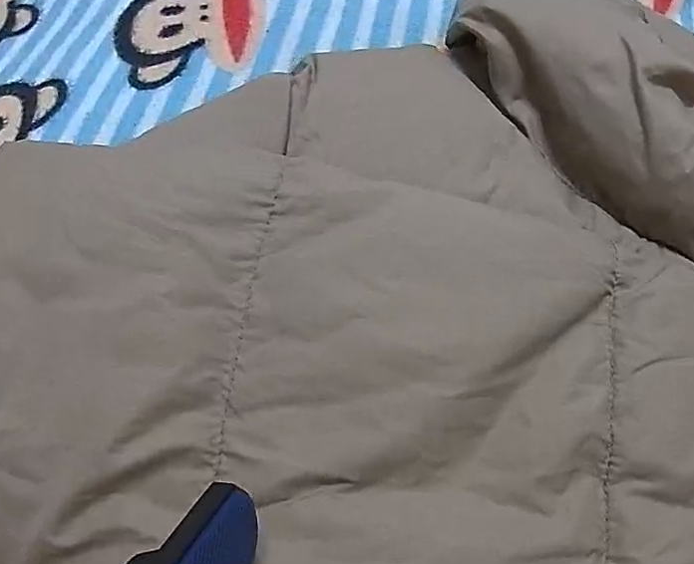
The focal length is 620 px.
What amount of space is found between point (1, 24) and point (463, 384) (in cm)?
28.5

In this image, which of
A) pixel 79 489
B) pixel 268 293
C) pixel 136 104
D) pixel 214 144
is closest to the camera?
pixel 79 489

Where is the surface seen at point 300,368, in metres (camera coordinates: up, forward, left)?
(-0.020, 0.147, 0.011)

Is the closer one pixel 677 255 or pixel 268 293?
pixel 268 293

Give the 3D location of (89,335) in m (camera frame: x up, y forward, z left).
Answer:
(-0.012, 0.145, 0.065)

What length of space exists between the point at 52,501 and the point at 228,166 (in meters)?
0.099

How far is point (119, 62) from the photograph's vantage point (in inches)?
9.65

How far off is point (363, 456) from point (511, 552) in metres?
0.041

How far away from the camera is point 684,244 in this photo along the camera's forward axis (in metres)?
0.189

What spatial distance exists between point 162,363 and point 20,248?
5.6 centimetres

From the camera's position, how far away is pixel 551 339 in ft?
0.511

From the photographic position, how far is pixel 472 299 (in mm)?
155

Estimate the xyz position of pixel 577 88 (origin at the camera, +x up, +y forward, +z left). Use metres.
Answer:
(0.066, 0.186, -0.074)

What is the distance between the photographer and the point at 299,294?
0.154 m

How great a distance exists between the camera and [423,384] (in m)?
0.147

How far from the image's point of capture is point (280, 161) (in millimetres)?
174

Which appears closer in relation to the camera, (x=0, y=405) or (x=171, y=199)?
(x=0, y=405)

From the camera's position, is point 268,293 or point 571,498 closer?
point 571,498

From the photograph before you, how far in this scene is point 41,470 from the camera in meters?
0.132

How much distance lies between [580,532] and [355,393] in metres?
0.064

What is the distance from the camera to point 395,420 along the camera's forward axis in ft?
0.472

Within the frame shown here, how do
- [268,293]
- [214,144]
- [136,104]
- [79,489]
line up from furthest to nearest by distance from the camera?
[136,104], [214,144], [268,293], [79,489]

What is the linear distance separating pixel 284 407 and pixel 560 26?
15.4cm
